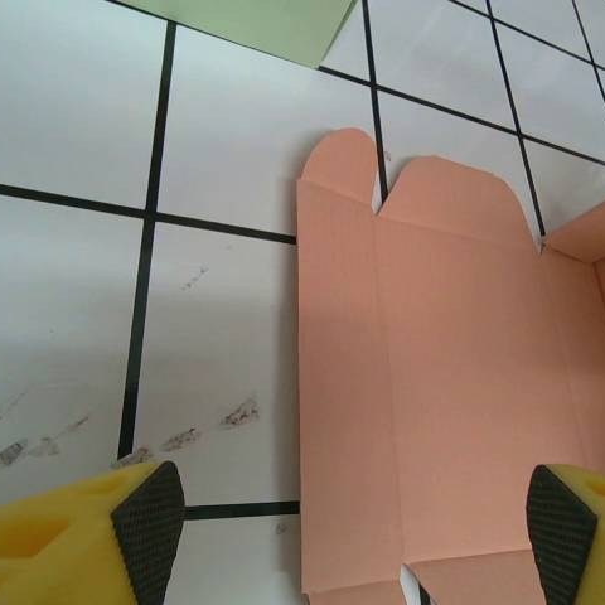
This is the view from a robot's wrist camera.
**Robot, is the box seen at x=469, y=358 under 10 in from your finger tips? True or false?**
True

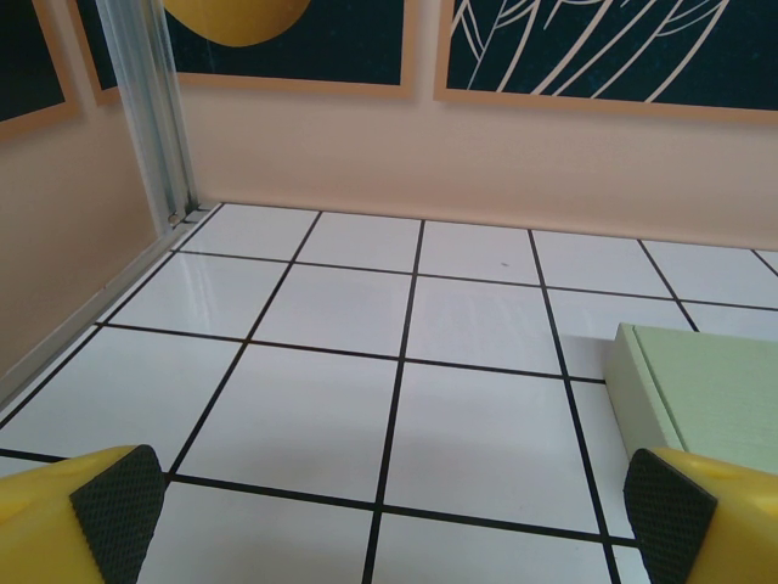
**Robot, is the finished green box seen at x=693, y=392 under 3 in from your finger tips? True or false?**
False

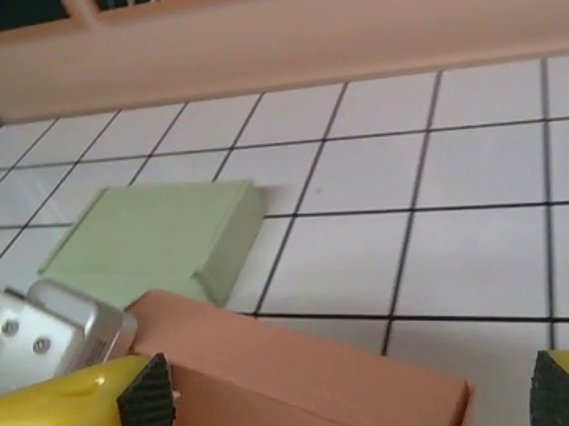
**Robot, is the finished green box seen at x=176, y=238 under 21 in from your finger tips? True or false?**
True

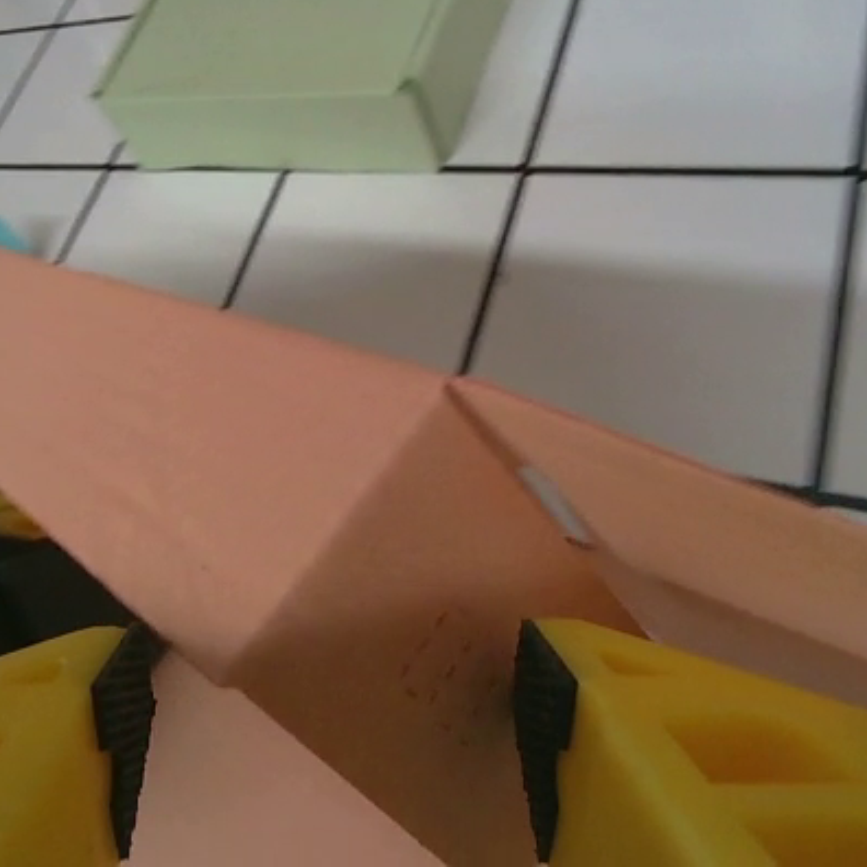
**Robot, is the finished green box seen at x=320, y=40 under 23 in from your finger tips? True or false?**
True

